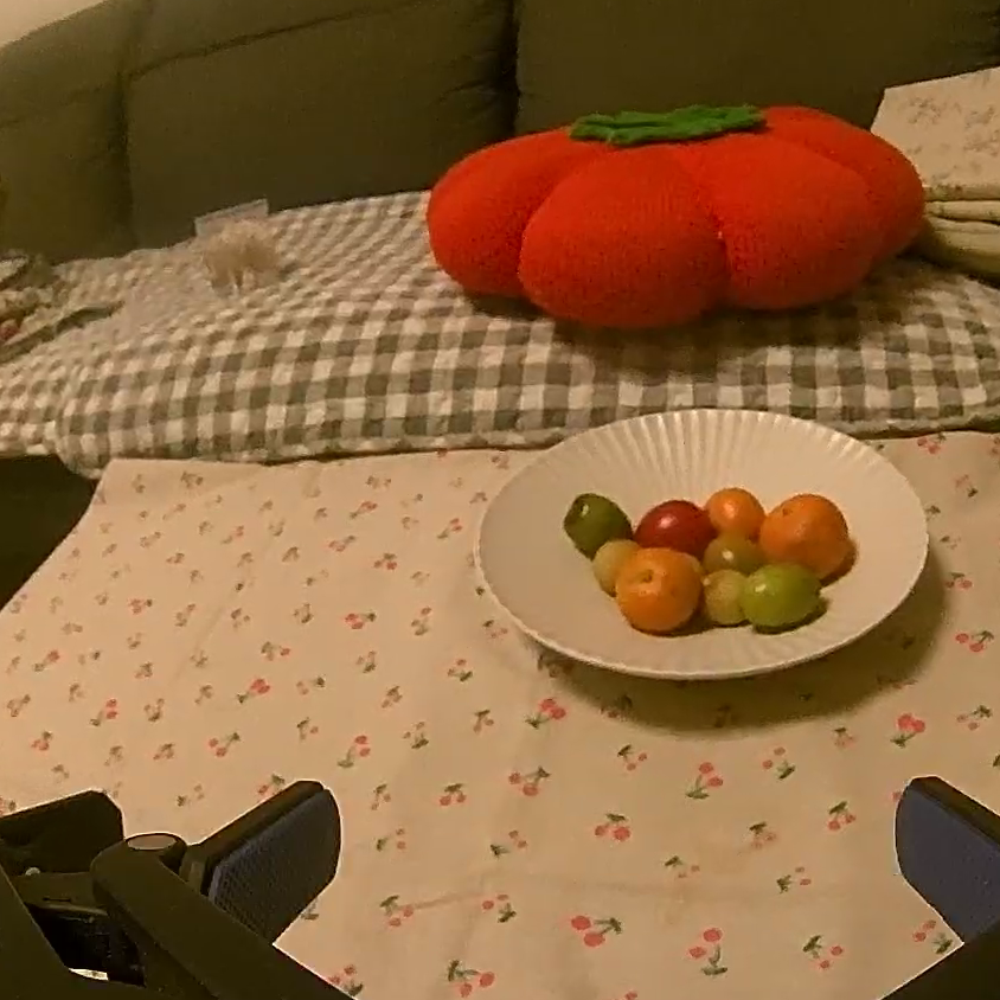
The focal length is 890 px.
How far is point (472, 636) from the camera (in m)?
0.413
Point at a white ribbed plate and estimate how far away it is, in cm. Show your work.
Position in the image: (880, 517)
Opposite edges: (476, 545), (929, 545)
Span in the image = 929 - 476 = 453 px
Physical span ≈ 20.7 cm
Depth = focal length × physical span / span in the image = 890 × 20.7 / 453 = 40.7 cm
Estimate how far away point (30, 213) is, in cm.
100.7
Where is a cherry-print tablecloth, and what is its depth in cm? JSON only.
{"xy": [406, 730], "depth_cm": 37.0}
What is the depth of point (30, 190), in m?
0.996
